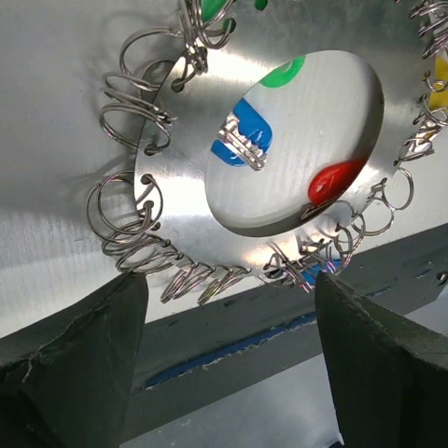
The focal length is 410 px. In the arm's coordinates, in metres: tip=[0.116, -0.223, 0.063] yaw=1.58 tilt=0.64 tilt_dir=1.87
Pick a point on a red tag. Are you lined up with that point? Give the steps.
Red tag: pixel (333, 179)
Going straight down, the gripper lands at: (185, 231)
Gap right in the image: about 0.080 m
Gap up in the image: about -0.002 m
Image right, in the arm's axes = (cos(yaw), sin(yaw)) = (cos(1.58), sin(1.58)) = (-0.009, 1.000)
Image up, in the arm's axes = (-sin(yaw), cos(yaw)) = (-1.000, -0.009)
Move = gap right * image right + gap up * image up = 0.080 * (-0.009, 1.000) + (-0.002) * (-1.000, -0.009) = (0.001, 0.080) m
Goal = tip + move = (0.116, -0.223) + (0.001, 0.080) = (0.117, -0.143) m
Length of the move = sqrt(0.001^2 + 0.080^2) = 0.080 m
Lined up (within 0.02 m)? 0.080 >= 0.02, so no
